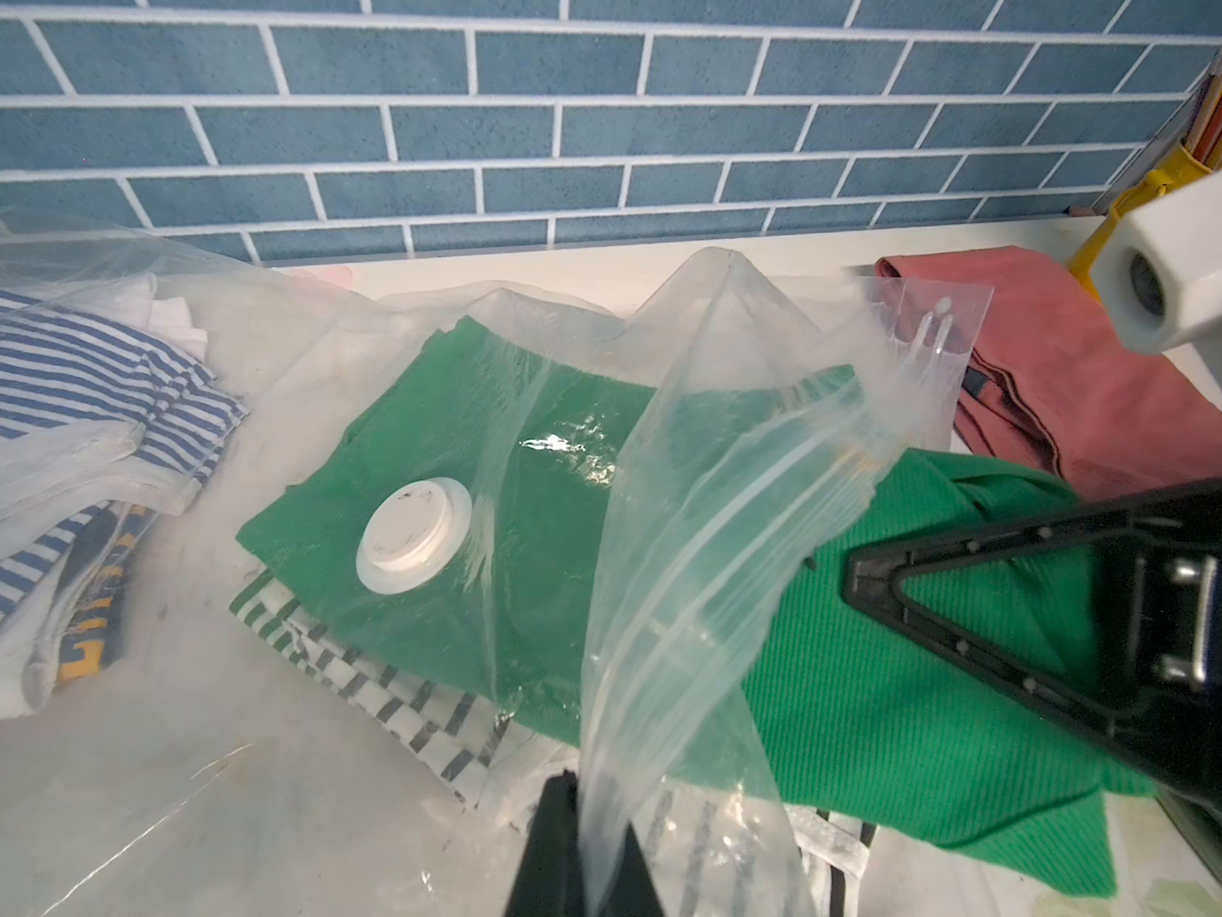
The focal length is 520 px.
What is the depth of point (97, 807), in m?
0.21
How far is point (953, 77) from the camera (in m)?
0.43
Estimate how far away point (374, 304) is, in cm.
37.4
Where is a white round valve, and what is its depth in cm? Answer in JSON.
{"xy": [414, 534], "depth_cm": 22.2}
